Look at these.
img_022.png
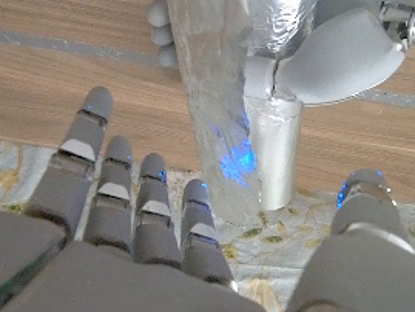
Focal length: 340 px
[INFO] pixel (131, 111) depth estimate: 52.9 cm
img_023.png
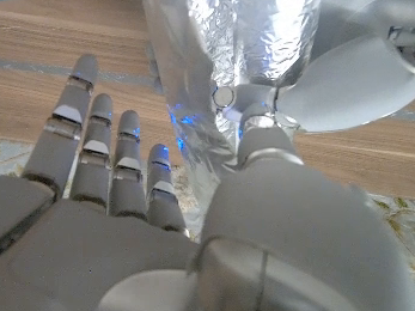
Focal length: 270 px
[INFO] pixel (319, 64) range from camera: 16.4 cm
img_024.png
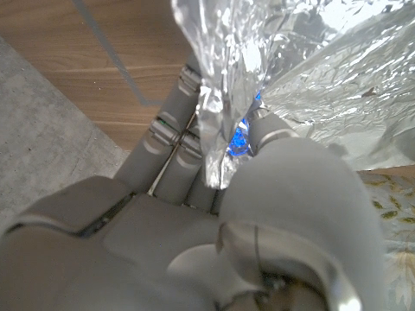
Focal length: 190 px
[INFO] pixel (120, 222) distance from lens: 6.1 cm
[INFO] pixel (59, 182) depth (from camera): 52.5 cm
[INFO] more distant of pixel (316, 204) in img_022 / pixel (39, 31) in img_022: pixel (316, 204) in img_022
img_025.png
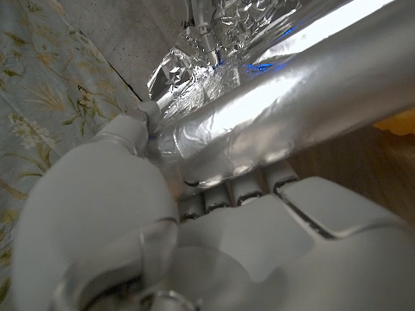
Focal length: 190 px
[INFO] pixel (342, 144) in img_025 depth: 26.7 cm
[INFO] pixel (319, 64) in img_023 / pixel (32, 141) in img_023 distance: 61.0 cm
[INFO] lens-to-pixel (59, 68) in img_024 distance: 42.7 cm
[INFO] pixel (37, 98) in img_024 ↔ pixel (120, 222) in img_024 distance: 56.9 cm
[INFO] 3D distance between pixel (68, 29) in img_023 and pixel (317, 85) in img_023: 30.5 cm
